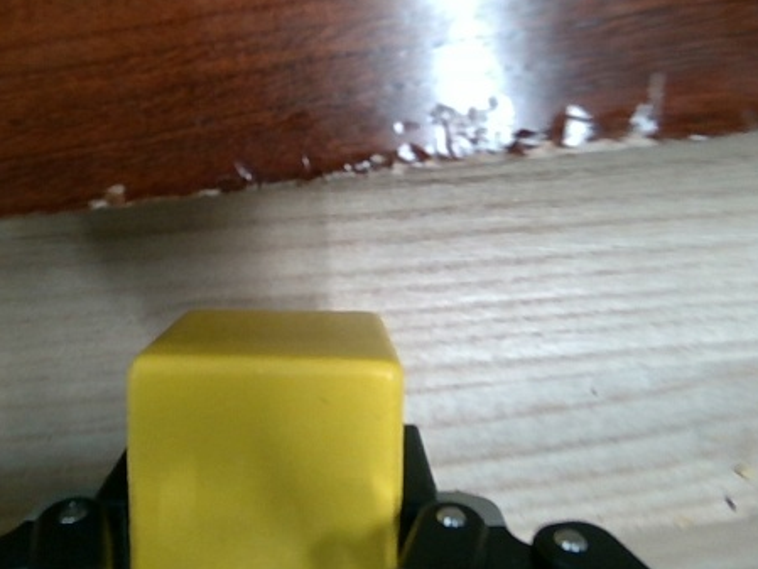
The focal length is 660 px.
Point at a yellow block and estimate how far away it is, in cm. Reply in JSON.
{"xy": [264, 414], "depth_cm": 11.3}
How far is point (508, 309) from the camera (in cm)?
20.5
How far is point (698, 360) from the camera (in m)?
0.211
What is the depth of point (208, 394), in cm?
11.4
